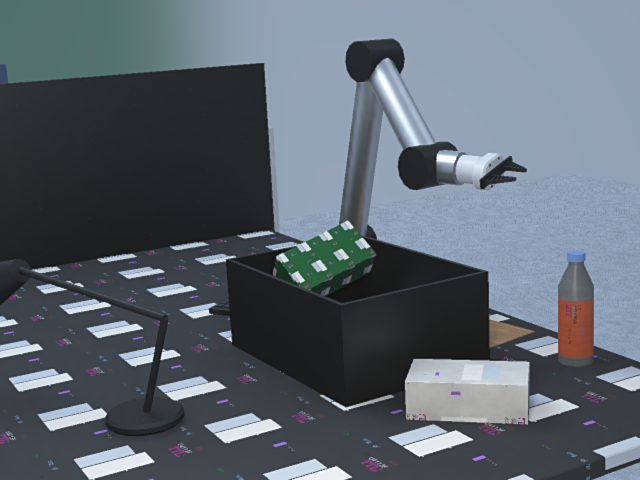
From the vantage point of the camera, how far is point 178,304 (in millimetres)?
2244

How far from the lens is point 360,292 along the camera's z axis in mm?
2079

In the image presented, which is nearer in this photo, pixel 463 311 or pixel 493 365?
pixel 493 365

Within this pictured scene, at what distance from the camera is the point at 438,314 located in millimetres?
1689

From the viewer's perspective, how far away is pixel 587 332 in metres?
1.734

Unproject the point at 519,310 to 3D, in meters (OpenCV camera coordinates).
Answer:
(0.895, 0.316, 4.561)

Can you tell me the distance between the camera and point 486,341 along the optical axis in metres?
1.756

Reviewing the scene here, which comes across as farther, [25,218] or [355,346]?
[25,218]

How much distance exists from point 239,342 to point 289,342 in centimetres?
20.1

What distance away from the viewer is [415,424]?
1.541m

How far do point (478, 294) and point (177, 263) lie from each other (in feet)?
3.576

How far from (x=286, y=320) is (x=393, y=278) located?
0.306 metres

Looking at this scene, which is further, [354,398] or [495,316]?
[495,316]

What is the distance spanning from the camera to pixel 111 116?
266.2 cm

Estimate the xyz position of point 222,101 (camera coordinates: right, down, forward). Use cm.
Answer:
(-27.0, -38.3, 281.0)

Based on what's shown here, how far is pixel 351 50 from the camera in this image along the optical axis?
6.782 feet

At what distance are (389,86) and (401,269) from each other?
0.366m
